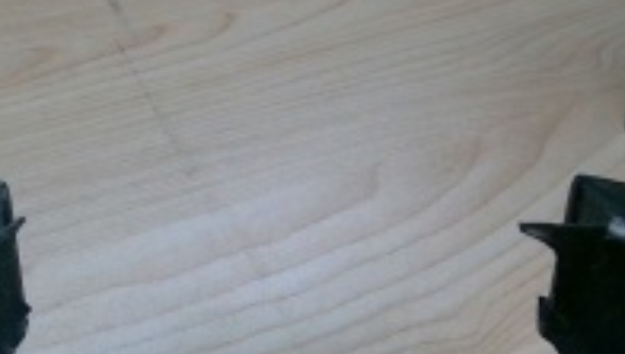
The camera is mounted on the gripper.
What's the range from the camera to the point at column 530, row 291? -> roughly 25.3cm
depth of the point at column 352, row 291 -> roughly 23.4cm
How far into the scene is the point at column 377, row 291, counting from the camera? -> roughly 23.6cm
